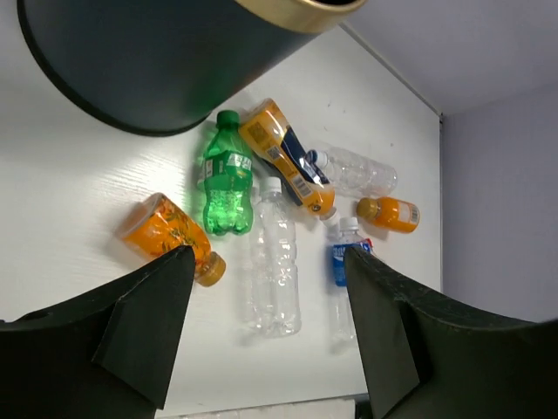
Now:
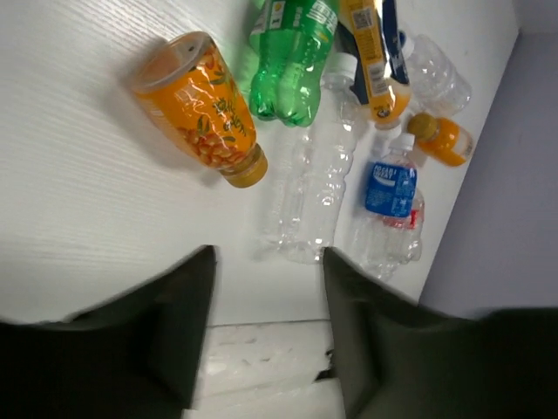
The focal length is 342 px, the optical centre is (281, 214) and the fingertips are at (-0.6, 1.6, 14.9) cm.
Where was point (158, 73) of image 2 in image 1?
[134, 223]
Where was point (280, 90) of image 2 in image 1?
[223, 212]
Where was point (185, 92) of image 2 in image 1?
[150, 230]
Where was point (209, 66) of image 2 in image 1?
[162, 211]
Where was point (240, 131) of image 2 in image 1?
[192, 245]
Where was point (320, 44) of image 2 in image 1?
[242, 177]
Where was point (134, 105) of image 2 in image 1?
[123, 246]
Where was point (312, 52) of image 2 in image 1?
[237, 184]
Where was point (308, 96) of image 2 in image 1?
[242, 212]
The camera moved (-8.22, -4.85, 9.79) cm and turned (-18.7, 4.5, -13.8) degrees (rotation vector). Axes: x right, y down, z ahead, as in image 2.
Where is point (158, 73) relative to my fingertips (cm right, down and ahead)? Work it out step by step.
Same point in image 1: (134, 223)
Lens distortion: small
Without the rotation = (134, 223) rotated by (18.7, -4.5, 13.8) degrees = (107, 63)
Shift in x = 107 - 158 = -51 px
Pixels from centre = 107 - 281 = -174 px
Depth = (focal length × move right - pixels from centre × move ahead) / shift = (342 × (-8.22) - (-174) × 9.79) / (-51) = (-2811.24 - (-1703.46)) / (-51) = -1107.78 / (-51) = 21.7 cm
Right of the camera = (x - centre x) × depth / focal length = (158 - 281) × 21.7 / 342 = -7.8 cm
Down from the camera = (y - centre y) × depth / focal length = (73 - 214) × 21.7 / 342 = -8.9 cm
Offset = (right, down, depth) - fingertips = (-7.8, -8.9, 21.7) - (-0.6, 1.6, 14.9) = (-7.2, -10.5, 6.8) cm
Would closing now pinch that exact spot? no
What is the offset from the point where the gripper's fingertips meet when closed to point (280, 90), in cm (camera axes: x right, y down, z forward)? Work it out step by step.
Same point in image 1: (223, 212)
Lens distortion: small
Without the rotation = (223, 212) rotated by (18.7, -4.5, 13.8) degrees = (207, 77)
Shift in x = 207 - 280 = -73 px
Pixels from centre = 207 - 281 = -74 px
Depth = (focal length × move right - pixels from centre × move ahead) / shift = (342 × (-8.22) - (-74) × 9.79) / (-73) = (-2811.24 - (-724.46)) / (-73) = -2086.78 / (-73) = 28.6 cm
Right of the camera = (x - centre x) × depth / focal length = (280 - 281) × 28.6 / 342 = -0.1 cm
Down from the camera = (y - centre y) × depth / focal length = (90 - 214) × 28.6 / 342 = -10.4 cm
Offset = (right, down, depth) - fingertips = (-0.1, -10.4, 28.6) - (-0.6, 1.6, 14.9) = (0.5, -12.0, 13.7) cm
Would closing now pinch that exact spot? no
